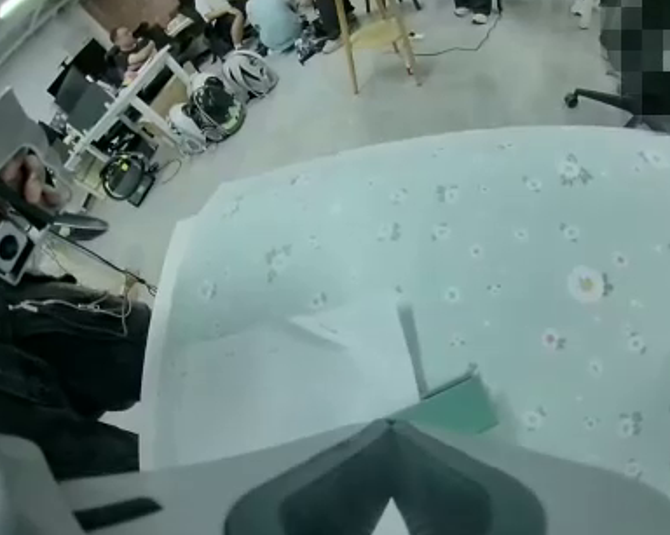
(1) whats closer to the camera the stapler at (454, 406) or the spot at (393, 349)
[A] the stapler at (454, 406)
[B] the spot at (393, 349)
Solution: [A] the stapler at (454, 406)
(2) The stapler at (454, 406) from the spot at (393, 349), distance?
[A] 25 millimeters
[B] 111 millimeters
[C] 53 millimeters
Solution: [C] 53 millimeters
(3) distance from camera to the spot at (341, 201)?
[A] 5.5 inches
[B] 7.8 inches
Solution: [B] 7.8 inches
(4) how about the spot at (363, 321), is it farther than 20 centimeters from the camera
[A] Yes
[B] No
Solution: [B] No
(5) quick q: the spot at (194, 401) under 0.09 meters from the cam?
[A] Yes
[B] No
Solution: [B] No
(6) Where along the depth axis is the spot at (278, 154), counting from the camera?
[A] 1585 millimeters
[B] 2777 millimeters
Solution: [A] 1585 millimeters
